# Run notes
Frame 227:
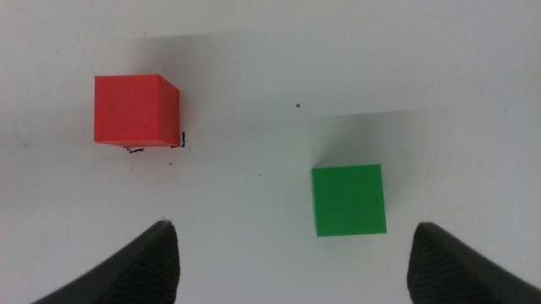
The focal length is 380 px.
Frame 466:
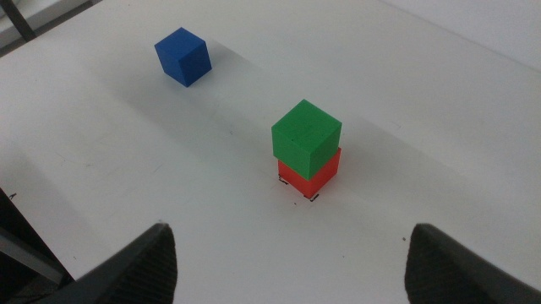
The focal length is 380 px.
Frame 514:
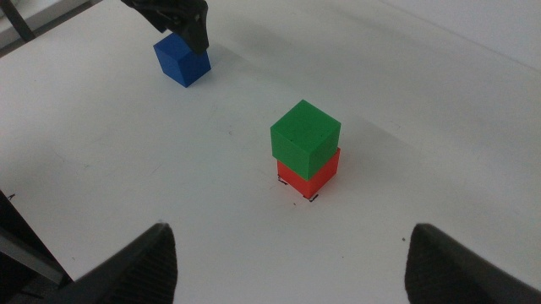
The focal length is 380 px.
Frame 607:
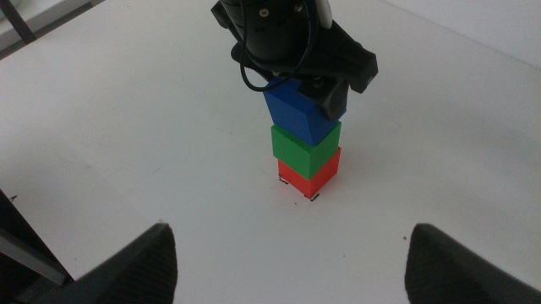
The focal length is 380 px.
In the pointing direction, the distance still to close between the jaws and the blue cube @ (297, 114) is 21.4 centimeters.
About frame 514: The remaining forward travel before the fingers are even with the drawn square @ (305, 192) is 29.4 centimeters.
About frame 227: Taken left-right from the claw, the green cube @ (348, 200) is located 4.8 centimeters to the right.
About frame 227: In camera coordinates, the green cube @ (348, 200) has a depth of 27.1 centimeters.
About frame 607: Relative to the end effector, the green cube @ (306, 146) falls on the right.
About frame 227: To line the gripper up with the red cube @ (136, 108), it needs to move 10.1 centimeters to the left.
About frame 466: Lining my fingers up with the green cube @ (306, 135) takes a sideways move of 2.7 centimeters to the right.
